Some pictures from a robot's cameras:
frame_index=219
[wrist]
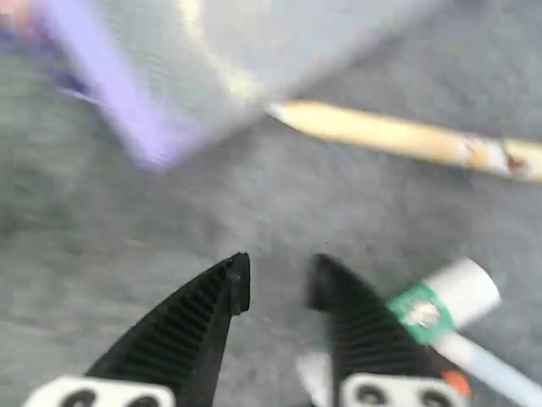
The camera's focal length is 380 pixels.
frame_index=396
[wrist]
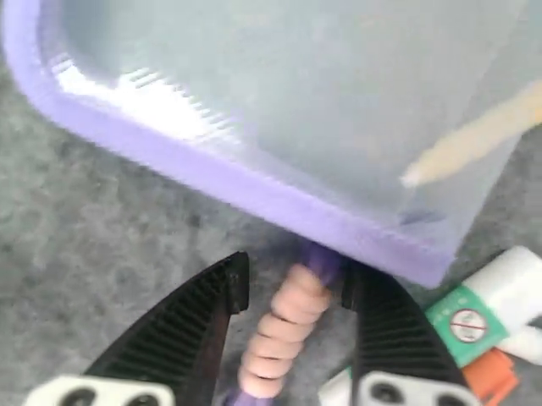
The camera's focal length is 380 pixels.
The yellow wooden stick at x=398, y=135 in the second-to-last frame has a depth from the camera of 14.6 centimeters.
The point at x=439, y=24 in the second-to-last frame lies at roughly 14.5 centimeters from the camera.
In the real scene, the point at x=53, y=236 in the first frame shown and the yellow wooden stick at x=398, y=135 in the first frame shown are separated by 13.1 centimeters, point to point.
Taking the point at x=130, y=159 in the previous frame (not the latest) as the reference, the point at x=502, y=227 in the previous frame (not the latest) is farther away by 3.0 centimeters.
